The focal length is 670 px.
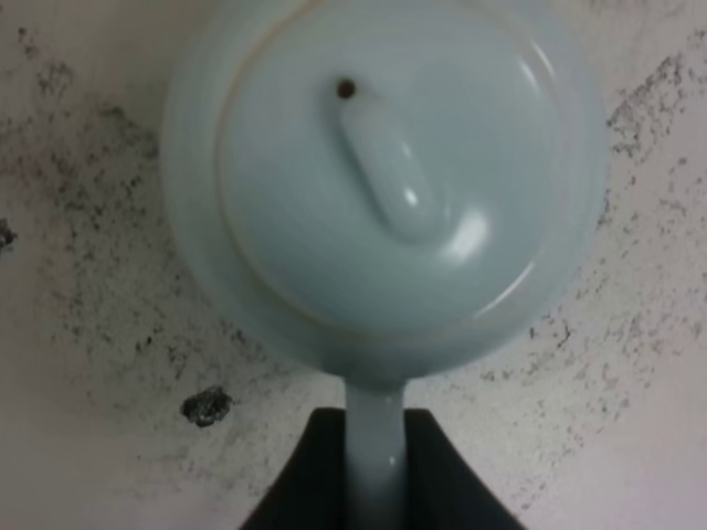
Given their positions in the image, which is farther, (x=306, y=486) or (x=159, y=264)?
(x=159, y=264)

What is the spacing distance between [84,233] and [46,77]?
3.7cm

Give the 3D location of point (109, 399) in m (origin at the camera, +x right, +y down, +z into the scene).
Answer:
(-0.061, 0.031, 0.165)

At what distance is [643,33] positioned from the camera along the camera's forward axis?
0.553 ft

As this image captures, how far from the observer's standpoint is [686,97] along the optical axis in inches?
6.74

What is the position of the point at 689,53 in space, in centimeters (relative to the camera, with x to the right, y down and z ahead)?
(8.3, -5.5, 17.0)

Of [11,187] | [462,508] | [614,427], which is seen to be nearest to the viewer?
[462,508]

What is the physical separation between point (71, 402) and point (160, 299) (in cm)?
3.3

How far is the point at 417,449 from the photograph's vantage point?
0.338ft

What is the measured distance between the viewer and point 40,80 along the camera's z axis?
6.14 inches

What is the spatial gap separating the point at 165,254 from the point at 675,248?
129mm

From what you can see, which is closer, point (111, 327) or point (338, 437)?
point (338, 437)

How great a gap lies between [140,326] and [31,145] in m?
0.049

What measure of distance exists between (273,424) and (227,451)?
0.013 m

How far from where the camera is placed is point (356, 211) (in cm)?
9.6

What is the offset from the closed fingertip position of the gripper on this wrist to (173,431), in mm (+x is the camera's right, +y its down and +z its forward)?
(-49, 10, 43)

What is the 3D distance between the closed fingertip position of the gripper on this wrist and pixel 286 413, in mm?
51

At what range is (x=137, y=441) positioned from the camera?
0.545 feet

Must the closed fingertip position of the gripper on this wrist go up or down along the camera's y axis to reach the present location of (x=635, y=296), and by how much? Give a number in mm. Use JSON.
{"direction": "up", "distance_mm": 23}

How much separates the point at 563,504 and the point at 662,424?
3.4 centimetres

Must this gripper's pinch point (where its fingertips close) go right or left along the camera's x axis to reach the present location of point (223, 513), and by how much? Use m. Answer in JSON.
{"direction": "left", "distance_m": 0.038}

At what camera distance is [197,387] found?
16.6 cm

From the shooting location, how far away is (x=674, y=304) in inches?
6.94

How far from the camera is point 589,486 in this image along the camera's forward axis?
0.179 metres

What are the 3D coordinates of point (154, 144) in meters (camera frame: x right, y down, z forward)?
(-0.049, -0.030, 0.160)

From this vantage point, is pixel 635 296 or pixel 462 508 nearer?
pixel 462 508

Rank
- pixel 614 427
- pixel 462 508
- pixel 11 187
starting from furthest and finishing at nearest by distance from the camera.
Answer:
1. pixel 614 427
2. pixel 11 187
3. pixel 462 508
